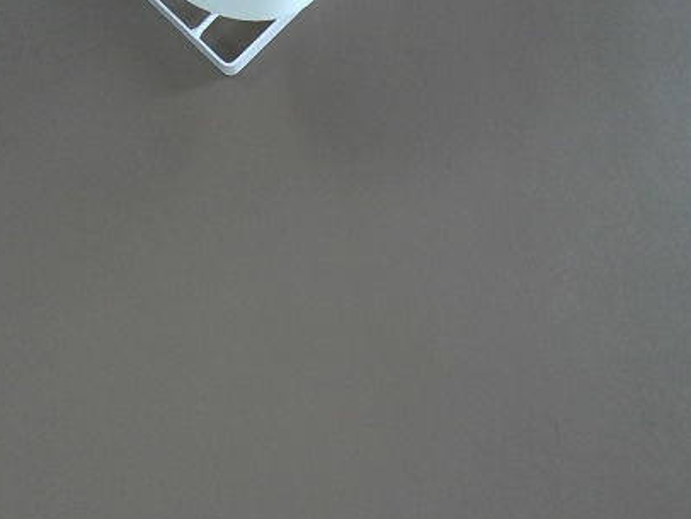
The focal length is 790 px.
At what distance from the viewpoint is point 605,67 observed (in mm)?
403

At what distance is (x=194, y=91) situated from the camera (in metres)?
0.39

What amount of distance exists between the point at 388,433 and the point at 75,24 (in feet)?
0.84

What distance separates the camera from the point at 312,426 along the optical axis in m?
0.38

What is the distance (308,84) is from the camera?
1.294 feet

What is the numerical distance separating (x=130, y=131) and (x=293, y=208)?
9.1cm

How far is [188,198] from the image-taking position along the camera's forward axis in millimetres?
386

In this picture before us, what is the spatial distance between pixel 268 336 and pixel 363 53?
148mm

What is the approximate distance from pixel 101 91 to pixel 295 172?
107 mm

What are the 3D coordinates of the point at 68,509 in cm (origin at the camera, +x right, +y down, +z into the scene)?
(-13.1, 11.9, 36.7)

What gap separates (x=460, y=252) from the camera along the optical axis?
0.39m

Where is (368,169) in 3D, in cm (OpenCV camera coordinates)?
(1.1, -4.4, 39.1)

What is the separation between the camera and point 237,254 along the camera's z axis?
38.4cm

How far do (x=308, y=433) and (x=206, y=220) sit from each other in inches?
4.50

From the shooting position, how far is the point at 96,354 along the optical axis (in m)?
0.38

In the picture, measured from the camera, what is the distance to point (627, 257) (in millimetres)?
395

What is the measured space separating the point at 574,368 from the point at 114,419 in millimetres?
221

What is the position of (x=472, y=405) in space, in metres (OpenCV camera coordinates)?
(0.060, 0.070, 0.383)
